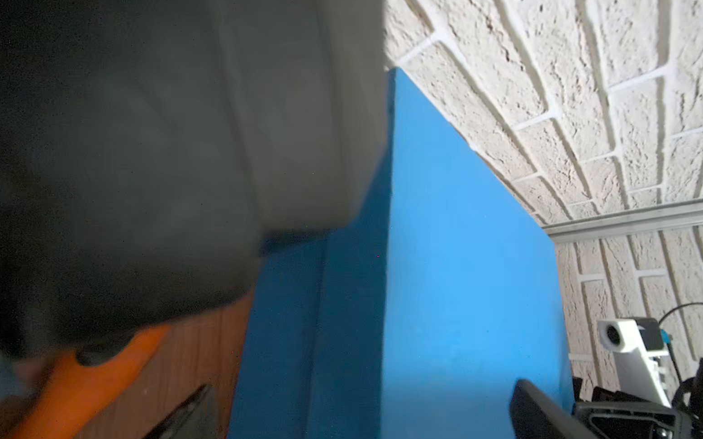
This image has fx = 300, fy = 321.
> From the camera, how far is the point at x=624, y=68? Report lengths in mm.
The camera is 263 millimeters from the point at x=624, y=68.
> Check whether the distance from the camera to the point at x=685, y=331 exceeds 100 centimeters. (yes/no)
No
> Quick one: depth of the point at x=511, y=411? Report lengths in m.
Maybe 0.094 meters.
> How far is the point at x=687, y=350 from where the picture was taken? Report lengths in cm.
Depth: 50.1 centimeters.
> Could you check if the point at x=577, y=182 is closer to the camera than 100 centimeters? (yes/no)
Yes
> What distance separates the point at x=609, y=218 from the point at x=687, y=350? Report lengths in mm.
Approximately 242 millimeters.
